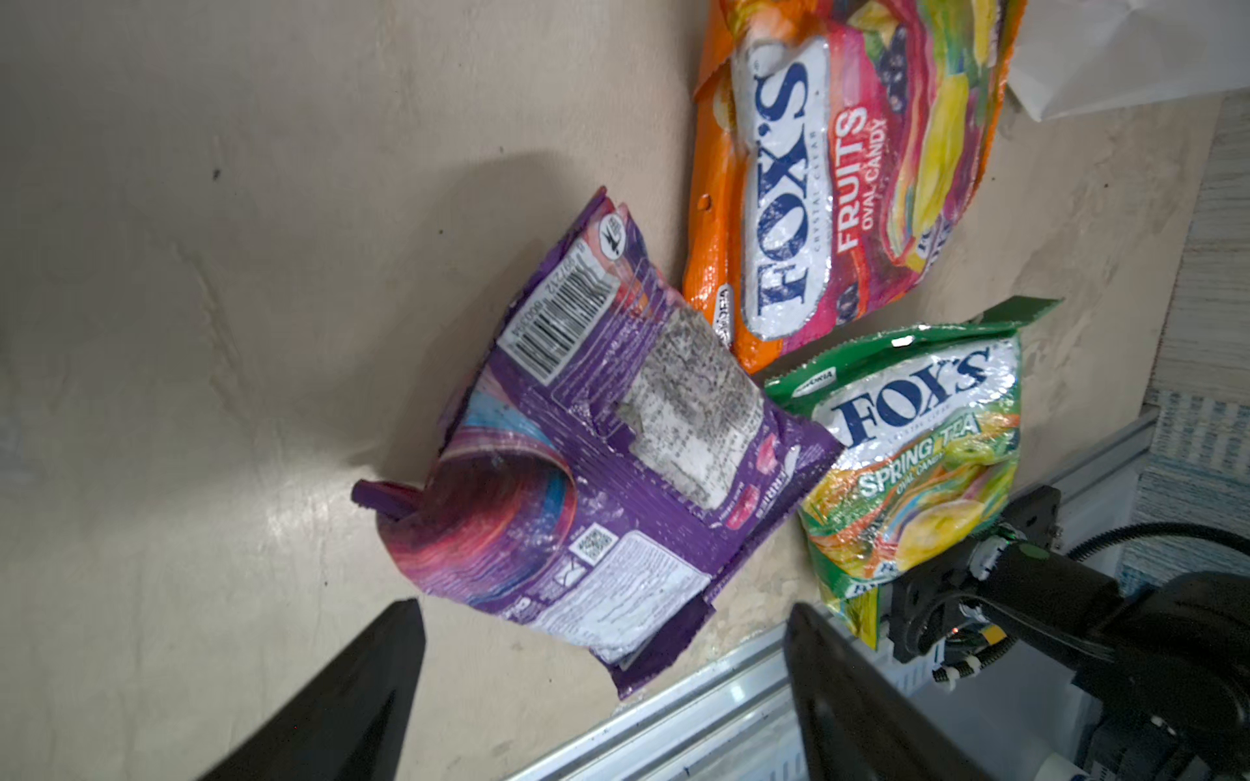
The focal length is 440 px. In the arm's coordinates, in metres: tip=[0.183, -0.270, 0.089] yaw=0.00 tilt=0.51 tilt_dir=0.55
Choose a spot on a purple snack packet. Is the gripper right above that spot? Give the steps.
Purple snack packet: pixel (622, 467)
Where the gripper would land: (549, 535)
Offset right in the picture ≈ 0.023 m
Offset up in the picture ≈ 0.017 m
Picture right, in the arm's axes = (cos(yaw), sin(yaw)) = (cos(0.00), sin(0.00)) = (1.000, 0.000)
Picture up, in the arm's axes = (-sin(yaw), cos(yaw)) = (0.000, 1.000)
Move = offset right · picture right + offset up · picture up = 0.023 · (1.000, 0.000) + 0.017 · (0.000, 1.000) = (0.023, 0.017) m
Goal = tip + move = (0.183, -0.270) + (0.023, 0.017) = (0.206, -0.253) m
Length of the move = √(0.023² + 0.017²) = 0.029 m
Lined up (within 0.02 m)? 0.029 ≥ 0.02, so no
